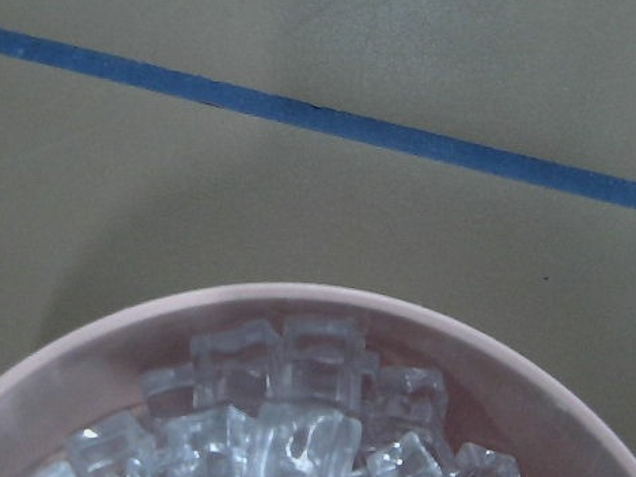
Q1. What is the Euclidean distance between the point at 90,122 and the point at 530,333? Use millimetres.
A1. approx. 187 mm

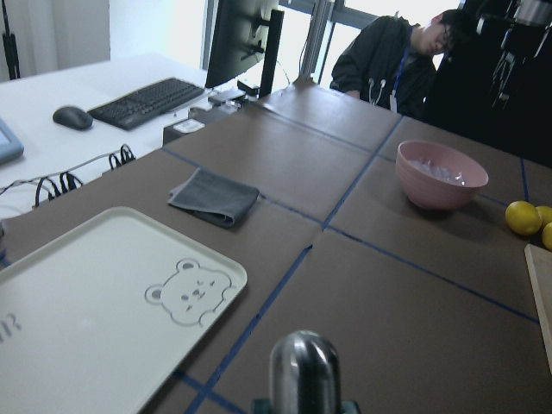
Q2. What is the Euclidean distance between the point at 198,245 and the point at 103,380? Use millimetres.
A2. approx. 218 mm

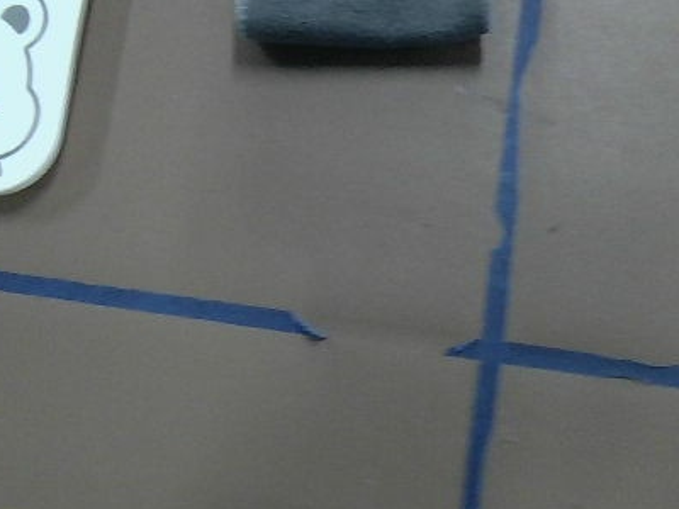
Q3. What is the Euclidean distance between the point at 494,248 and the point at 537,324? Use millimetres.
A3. approx. 38 mm

